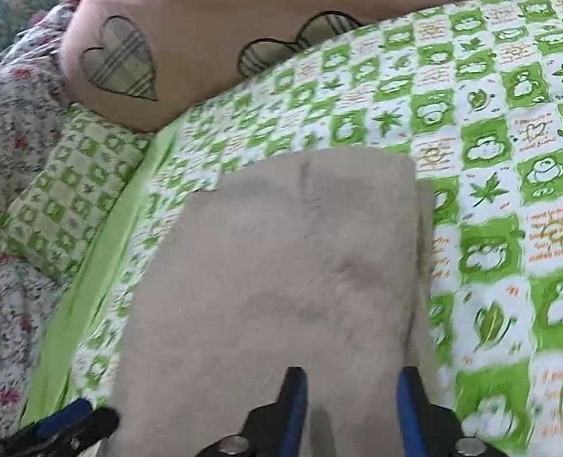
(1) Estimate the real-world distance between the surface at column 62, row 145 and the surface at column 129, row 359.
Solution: around 639 millimetres
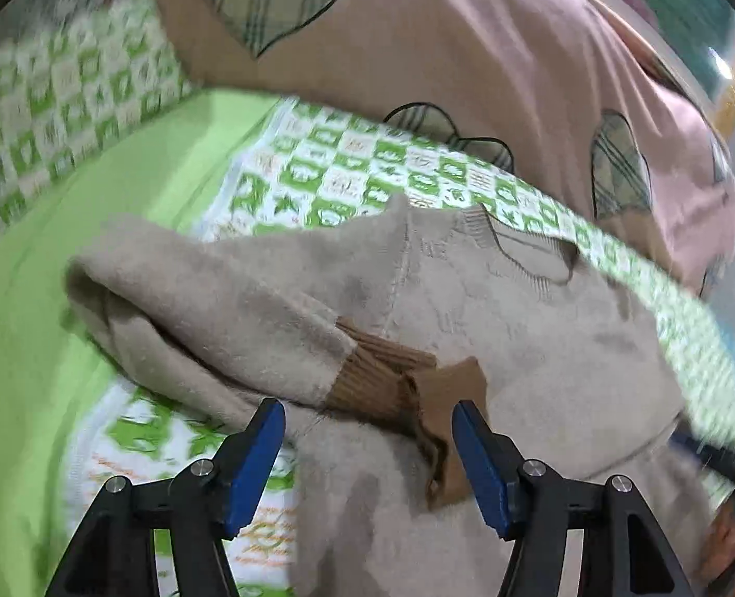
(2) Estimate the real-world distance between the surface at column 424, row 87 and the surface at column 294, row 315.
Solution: around 358 millimetres
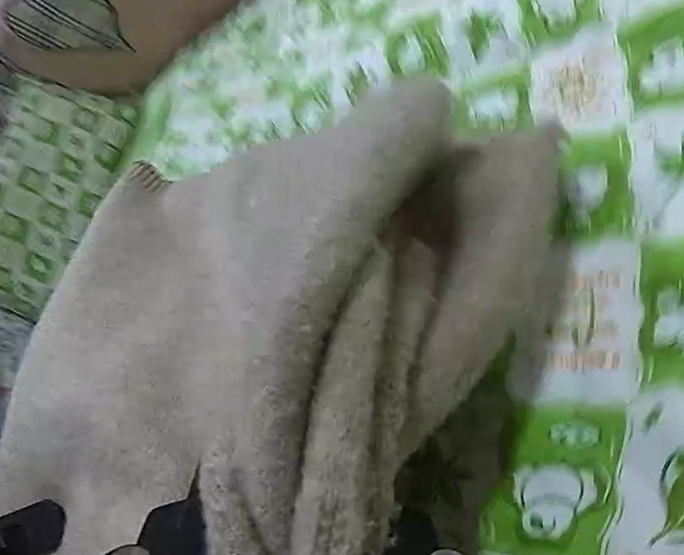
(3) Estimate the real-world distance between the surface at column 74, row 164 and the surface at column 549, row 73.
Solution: around 632 millimetres
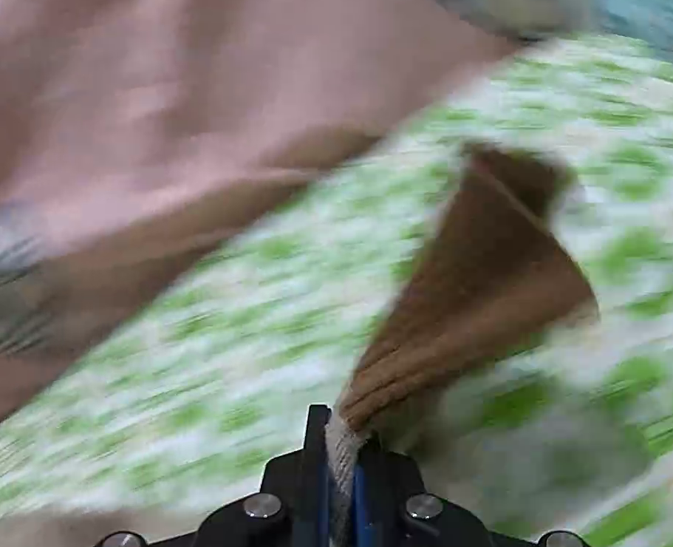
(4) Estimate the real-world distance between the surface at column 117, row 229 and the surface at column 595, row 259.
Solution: around 318 millimetres
